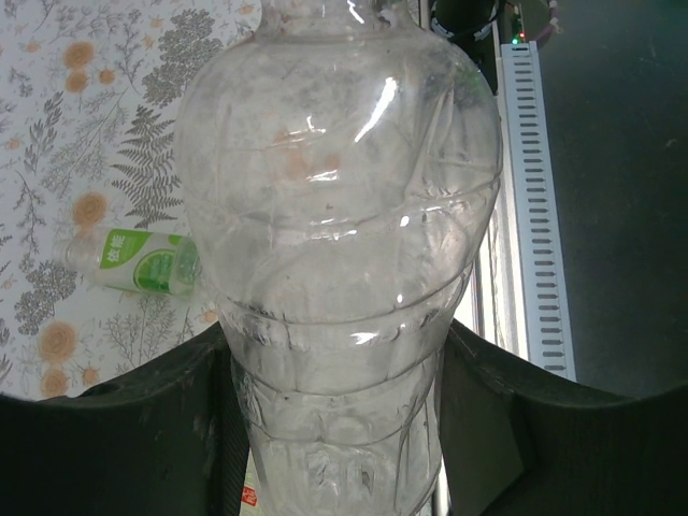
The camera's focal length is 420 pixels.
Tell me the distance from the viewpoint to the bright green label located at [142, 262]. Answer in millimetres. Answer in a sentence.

The distance between the lens and the bright green label located at [142, 262] is 386 mm.

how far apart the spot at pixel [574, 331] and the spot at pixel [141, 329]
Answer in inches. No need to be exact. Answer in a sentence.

The Euclidean distance from the spot at pixel [574, 331] to the spot at pixel [141, 329] measures 17 in.

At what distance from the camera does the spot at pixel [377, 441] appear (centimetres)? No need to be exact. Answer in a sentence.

In this image, the depth of the spot at pixel [377, 441] is roughly 9 cm.

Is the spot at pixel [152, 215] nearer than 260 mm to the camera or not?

no

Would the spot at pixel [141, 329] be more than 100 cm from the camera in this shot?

no

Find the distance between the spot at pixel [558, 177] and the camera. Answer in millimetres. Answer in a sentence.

The distance between the lens and the spot at pixel [558, 177] is 435 mm.

